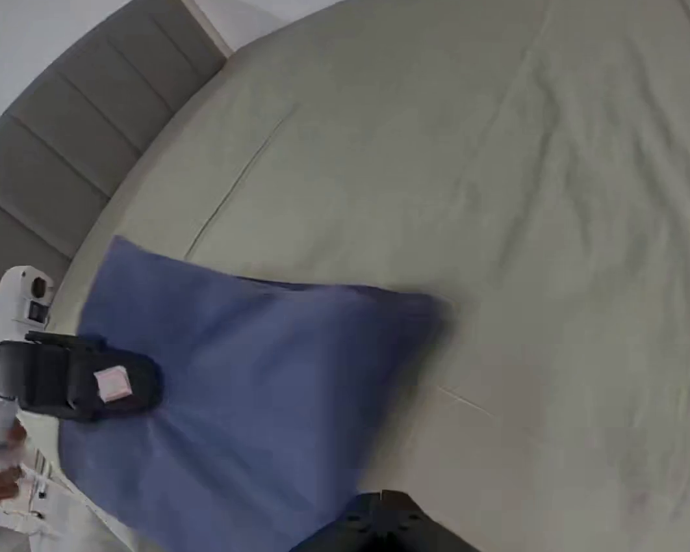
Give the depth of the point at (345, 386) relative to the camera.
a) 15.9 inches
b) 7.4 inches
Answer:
b)
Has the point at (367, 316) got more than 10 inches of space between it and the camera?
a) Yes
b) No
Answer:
b)
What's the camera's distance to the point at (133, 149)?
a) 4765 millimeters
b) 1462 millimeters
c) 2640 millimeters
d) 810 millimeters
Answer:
d)
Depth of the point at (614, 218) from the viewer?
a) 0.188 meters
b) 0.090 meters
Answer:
a)
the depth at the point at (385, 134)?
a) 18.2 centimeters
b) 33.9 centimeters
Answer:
b)
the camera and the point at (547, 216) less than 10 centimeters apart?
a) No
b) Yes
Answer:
a)
